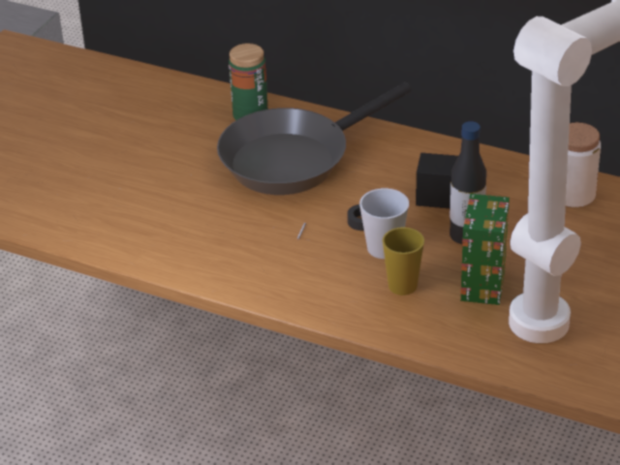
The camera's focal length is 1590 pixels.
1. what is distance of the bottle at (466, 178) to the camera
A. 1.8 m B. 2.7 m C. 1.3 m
B.
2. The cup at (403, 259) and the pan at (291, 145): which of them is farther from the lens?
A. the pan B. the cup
A.
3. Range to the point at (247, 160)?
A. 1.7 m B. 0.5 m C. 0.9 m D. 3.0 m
D.
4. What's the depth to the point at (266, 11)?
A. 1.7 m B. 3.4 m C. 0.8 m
B.
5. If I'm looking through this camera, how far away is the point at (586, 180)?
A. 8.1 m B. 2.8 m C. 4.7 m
B.
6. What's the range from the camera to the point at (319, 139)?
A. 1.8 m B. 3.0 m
B.
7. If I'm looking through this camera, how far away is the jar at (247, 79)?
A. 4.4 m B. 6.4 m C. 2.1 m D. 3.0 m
D.
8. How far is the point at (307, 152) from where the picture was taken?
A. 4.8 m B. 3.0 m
B.
